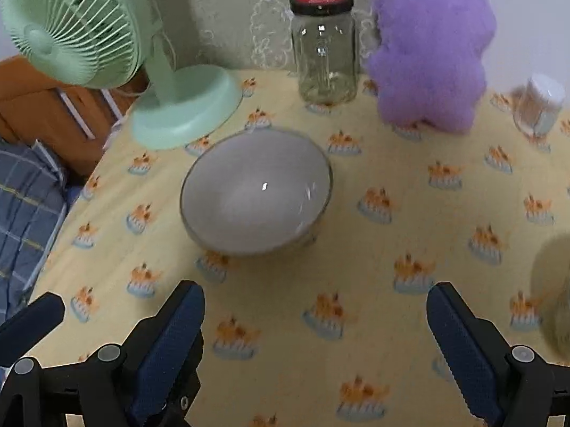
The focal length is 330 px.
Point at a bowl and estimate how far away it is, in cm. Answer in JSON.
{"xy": [256, 192], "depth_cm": 30.0}
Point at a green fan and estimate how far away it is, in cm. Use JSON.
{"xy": [79, 8], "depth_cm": 18.0}
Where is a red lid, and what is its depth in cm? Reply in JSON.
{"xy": [315, 0], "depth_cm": 30.0}
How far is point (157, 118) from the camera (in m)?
0.391
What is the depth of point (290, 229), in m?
0.269
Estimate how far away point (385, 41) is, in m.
0.328
